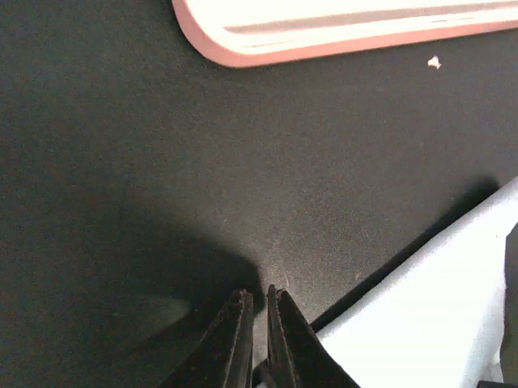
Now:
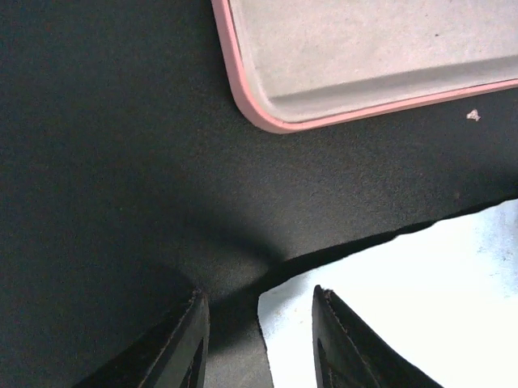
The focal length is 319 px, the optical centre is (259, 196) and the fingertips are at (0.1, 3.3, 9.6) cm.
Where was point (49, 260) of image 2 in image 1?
out of view
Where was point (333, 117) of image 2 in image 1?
[289, 43]
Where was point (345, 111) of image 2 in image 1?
[302, 40]
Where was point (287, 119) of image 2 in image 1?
[240, 43]
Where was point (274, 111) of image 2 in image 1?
[226, 35]
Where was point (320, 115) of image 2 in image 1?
[275, 41]
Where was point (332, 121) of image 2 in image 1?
[289, 50]
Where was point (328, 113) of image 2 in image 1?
[284, 40]
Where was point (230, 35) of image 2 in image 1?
out of view
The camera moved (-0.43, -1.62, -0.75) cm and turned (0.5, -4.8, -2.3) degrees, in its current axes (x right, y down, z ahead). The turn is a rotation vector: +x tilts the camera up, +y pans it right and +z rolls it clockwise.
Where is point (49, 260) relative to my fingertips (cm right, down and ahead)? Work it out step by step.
Match in image 1: out of view, so can't triangulate
Depth ≈ 8.4 cm
Right of the camera = (x − centre x) × depth / focal length = (49 − 259) × 8.4 / 319 = -5.5 cm
Down from the camera = (y − centre y) × depth / focal length = (260 − 196) × 8.4 / 319 = 1.7 cm
Offset = (right, down, depth) − fingertips = (-5.5, 1.7, 8.4) − (0.1, 3.3, 9.6) = (-5.6, -1.6, -1.2) cm
Would closing now pinch that exact spot? no
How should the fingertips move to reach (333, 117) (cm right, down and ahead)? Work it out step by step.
Match in image 1: (289, 43)
Lens distortion: small
With the camera's turn undone = (289, 43) rotated by (-0.5, 4.8, 2.3) degrees = (322, 46)
Parallax in y = 46 − 117 = -71 px
Pixels from centre = 46 − 196 = -150 px
Depth = (focal length × move down − pixels from centre × move ahead) / parallax = (319 × (-1.62) − (-150) × (-0.75)) / (-71) = (-516.78 − 112.5) / (-71) = -629.28 / (-71) = 8.9 cm
Right of the camera = (x − centre x) × depth / focal length = (333 − 259) × 8.9 / 319 = 2.1 cm
Down from the camera = (y − centre y) × depth / focal length = (117 − 196) × 8.9 / 319 = -2.2 cm
Offset = (right, down, depth) − fingertips = (2.1, -2.2, 8.9) − (0.1, 3.3, 9.6) = (2.0, -5.5, -0.7) cm
Would closing now pinch that exact spot? no
